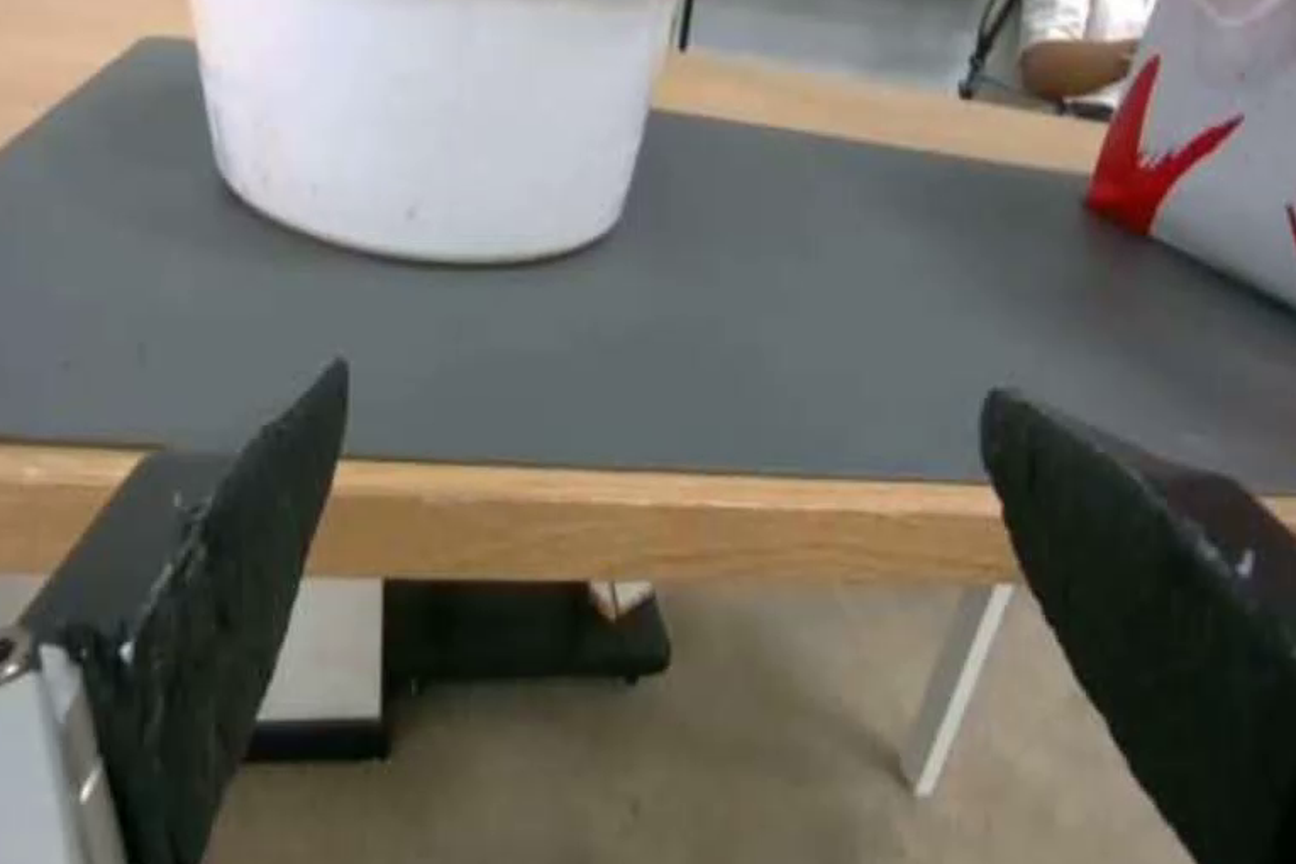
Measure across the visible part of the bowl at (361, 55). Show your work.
Real size ≈ 18.9 cm
Opposite edges: (191, 7), (642, 135)
Size in pixels = √((642 - 191)² + (135 - 7)²) = 469 px
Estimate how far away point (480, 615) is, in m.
1.298
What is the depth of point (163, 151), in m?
0.394
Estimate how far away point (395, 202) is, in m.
0.325
